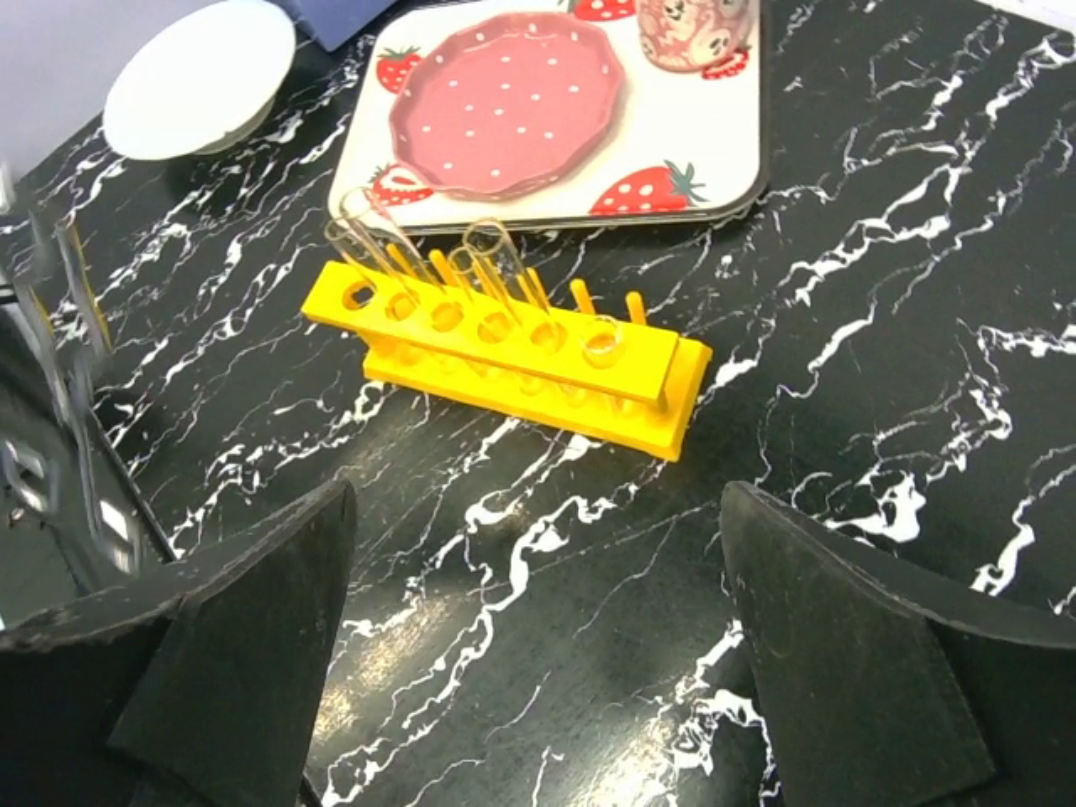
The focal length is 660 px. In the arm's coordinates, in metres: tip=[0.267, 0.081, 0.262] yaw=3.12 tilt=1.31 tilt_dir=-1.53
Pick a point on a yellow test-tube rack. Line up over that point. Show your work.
Yellow test-tube rack: at (580, 370)
Where the gripper would land: (640, 628)
Error right in the image ≈ -0.016 m
Error up in the image ≈ 0.118 m
Image right, in the arm's axes = (cos(yaw), sin(yaw)) = (cos(3.12), sin(3.12)) = (-1.000, 0.022)
Image up, in the arm's axes = (-sin(yaw), cos(yaw)) = (-0.022, -1.000)
Move = error right * image right + error up * image up = -0.016 * (-1.000, 0.022) + 0.118 * (-0.022, -1.000) = (0.013, -0.118) m
Goal = tip + move = (0.267, 0.081) + (0.013, -0.118) = (0.280, -0.037) m
Distance to move = sqrt(0.013^2 + (-0.118)^2) = 0.119 m
Lined up already (within 0.02 m)? 0.119 >= 0.02, so no
